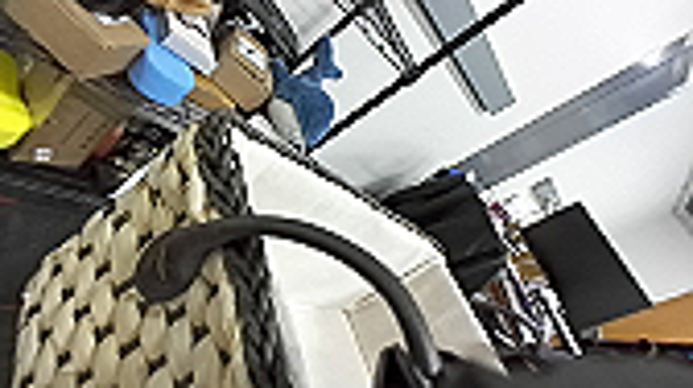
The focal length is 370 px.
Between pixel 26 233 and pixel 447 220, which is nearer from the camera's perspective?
pixel 26 233

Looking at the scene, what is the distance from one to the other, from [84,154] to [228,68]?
43.1cm

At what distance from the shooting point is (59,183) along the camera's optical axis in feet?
2.990

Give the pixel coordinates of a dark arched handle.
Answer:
(365, 262)

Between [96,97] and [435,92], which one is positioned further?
[435,92]

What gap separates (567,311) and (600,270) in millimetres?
261

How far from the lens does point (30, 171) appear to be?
870 millimetres

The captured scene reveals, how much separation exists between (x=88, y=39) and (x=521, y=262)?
233.4cm

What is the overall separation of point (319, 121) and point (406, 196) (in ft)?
3.374

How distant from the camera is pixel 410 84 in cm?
89.2

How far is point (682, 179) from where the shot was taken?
3206mm

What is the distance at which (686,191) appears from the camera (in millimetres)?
3450

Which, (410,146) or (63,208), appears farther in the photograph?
(410,146)

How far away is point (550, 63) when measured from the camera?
59.67 inches

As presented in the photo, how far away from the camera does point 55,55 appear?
23.98 inches

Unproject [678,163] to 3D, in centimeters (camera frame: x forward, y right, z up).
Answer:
(282.3, 258.9, 31.7)

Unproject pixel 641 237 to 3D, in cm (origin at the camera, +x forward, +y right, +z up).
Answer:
(405.3, 330.6, -36.5)

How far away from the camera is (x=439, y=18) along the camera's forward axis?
3.785 feet
